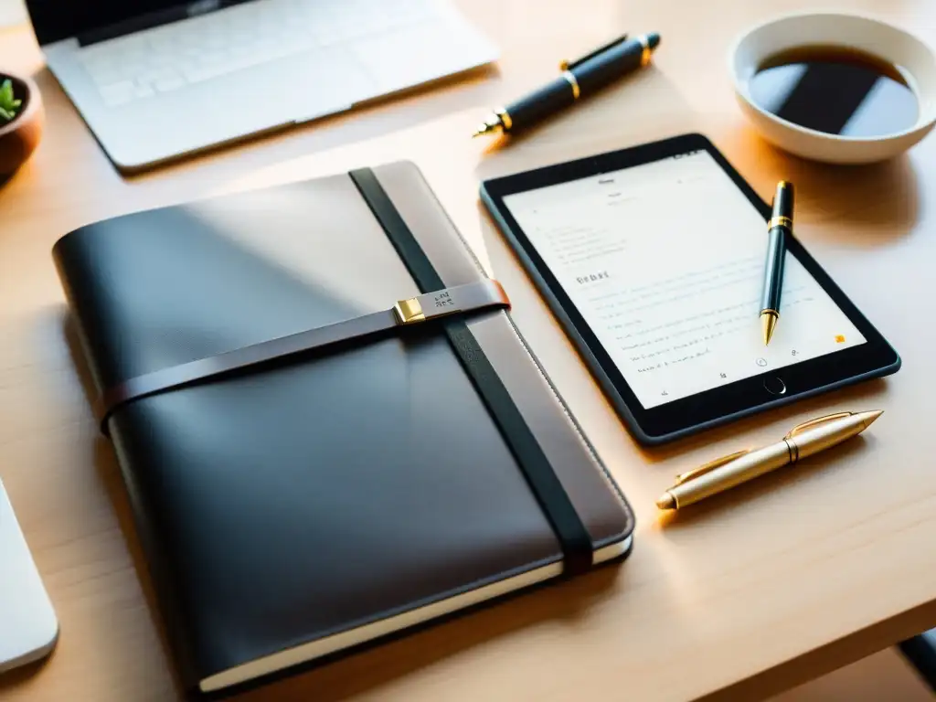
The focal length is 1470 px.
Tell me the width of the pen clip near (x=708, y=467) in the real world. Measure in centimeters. 0.4 cm
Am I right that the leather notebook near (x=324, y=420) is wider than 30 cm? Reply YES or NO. NO
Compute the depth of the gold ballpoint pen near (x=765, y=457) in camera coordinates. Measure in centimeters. 55.3 cm
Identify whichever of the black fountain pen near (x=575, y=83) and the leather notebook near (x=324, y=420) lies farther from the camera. the black fountain pen
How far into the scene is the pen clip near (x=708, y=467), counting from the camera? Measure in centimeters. 55.2 cm
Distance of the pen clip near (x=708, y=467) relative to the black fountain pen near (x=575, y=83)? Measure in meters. 0.233 m
